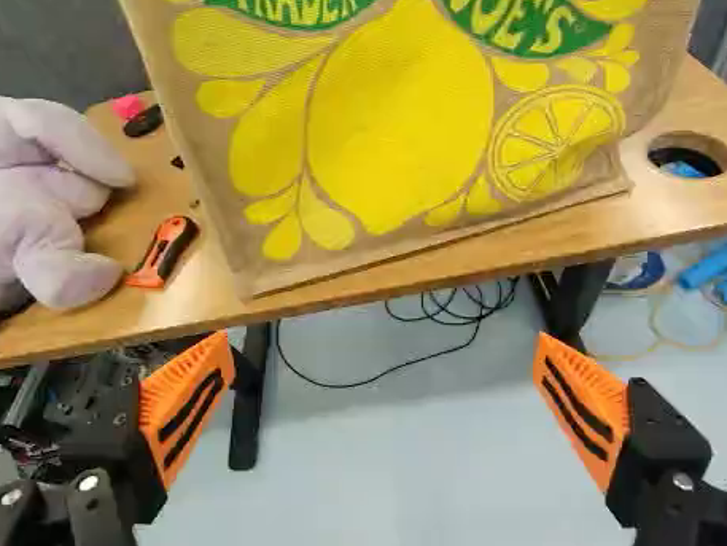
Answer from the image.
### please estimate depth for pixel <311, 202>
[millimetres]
365 mm

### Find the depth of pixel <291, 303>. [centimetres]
39.2 cm

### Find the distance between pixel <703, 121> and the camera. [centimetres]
41.4 cm

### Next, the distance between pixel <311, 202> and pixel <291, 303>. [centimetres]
10.4 cm

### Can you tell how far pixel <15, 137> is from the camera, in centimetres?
45.6 cm

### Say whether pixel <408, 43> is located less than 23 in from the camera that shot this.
yes

